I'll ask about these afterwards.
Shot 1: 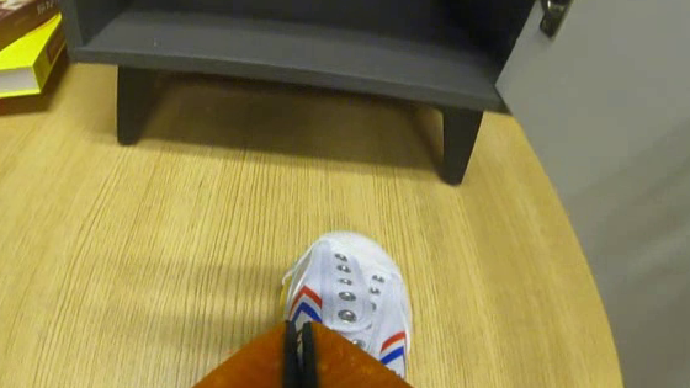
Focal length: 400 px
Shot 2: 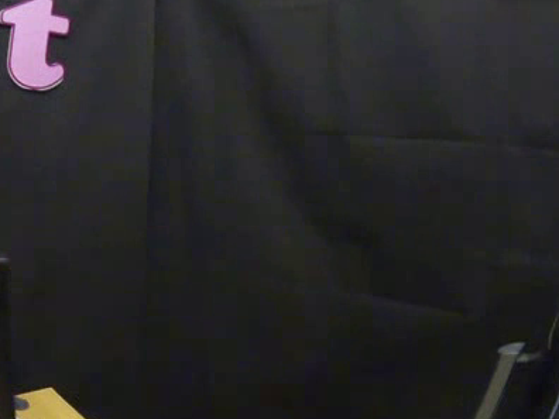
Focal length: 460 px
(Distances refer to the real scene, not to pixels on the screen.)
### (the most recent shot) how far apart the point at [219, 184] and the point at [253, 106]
227 millimeters

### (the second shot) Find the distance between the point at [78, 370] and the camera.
991 millimeters

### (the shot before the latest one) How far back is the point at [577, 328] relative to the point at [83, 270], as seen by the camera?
58 millimeters

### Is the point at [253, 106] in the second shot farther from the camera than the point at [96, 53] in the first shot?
Yes

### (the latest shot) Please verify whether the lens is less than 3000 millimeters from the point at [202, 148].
Yes

